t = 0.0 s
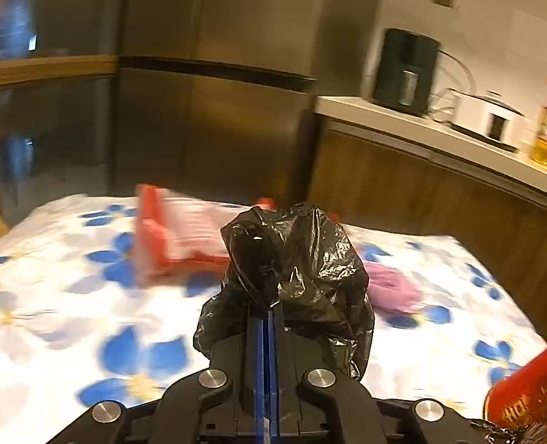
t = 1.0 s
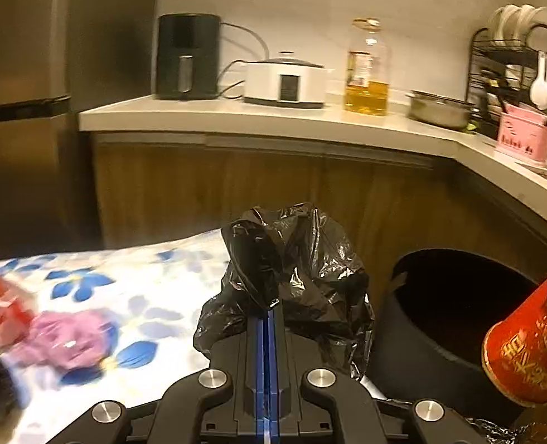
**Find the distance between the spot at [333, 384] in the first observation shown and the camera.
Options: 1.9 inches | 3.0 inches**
3.0 inches

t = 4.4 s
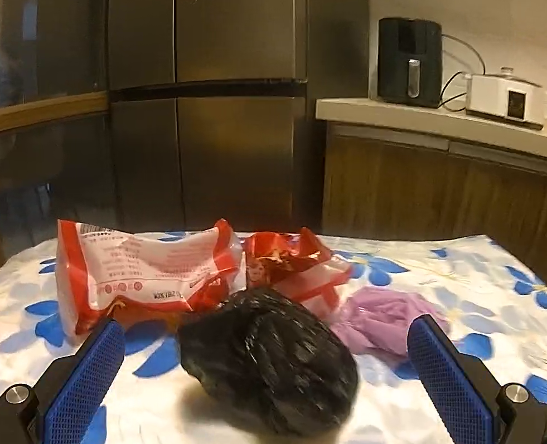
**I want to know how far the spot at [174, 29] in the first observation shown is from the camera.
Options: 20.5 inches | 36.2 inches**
36.2 inches

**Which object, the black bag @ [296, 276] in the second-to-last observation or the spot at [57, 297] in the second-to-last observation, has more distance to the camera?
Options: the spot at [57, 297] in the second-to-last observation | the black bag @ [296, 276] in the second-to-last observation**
the spot at [57, 297] in the second-to-last observation

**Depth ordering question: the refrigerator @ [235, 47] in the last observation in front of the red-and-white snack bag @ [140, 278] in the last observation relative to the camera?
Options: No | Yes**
No

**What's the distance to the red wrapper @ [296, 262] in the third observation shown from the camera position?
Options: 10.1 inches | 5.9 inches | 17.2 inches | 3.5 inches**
10.1 inches

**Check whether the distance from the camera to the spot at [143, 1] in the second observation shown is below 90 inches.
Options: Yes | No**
Yes

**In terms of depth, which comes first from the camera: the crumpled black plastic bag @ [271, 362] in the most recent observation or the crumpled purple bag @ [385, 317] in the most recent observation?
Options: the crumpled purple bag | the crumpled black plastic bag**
the crumpled black plastic bag

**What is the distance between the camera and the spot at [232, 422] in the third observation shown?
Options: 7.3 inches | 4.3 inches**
7.3 inches

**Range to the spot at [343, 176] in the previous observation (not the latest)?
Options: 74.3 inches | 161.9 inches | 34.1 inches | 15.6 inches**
34.1 inches

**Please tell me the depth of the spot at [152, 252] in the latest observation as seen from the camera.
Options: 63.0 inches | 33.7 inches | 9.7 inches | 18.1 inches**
9.7 inches

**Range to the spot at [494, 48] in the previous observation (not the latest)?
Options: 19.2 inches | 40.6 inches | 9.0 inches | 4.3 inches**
40.6 inches

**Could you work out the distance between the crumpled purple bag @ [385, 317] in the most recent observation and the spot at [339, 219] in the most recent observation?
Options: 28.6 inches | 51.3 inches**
28.6 inches

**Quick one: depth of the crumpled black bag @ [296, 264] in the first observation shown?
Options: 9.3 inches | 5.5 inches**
5.5 inches

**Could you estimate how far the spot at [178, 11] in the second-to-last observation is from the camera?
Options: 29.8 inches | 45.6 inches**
45.6 inches

